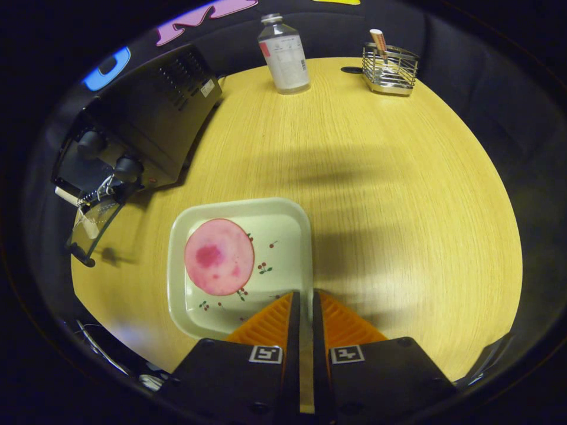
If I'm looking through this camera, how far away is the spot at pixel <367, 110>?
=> 0.20 m
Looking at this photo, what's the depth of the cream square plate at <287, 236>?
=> 0.17 m
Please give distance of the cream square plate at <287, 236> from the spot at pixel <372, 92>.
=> 0.28 m
